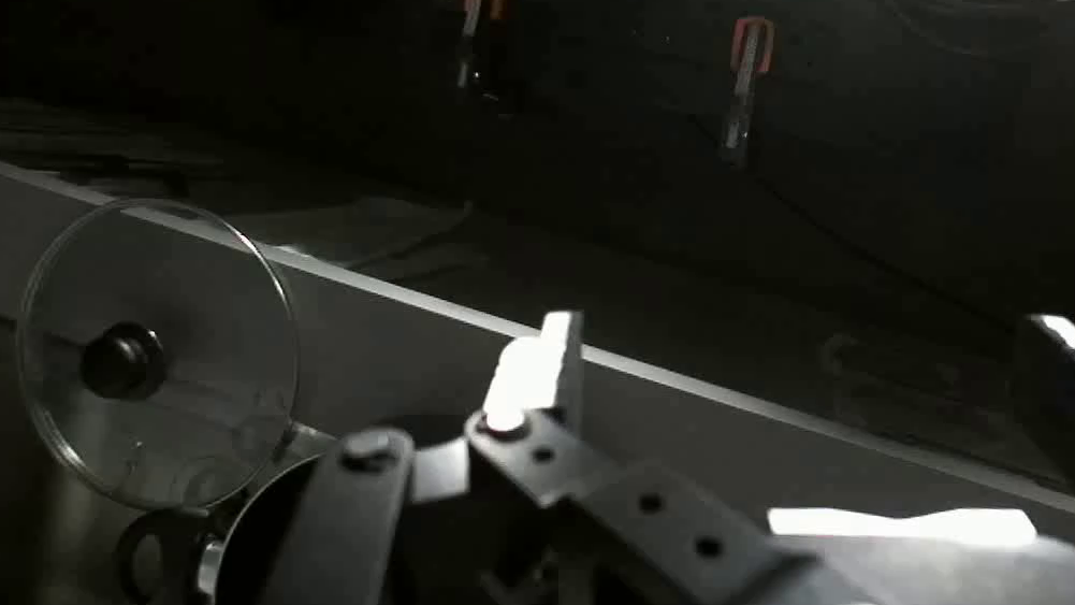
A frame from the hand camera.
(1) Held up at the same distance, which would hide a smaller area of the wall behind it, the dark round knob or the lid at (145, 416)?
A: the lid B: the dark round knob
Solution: B
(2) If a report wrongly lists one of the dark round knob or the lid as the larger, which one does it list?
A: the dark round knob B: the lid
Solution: A
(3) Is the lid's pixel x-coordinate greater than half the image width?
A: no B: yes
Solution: A
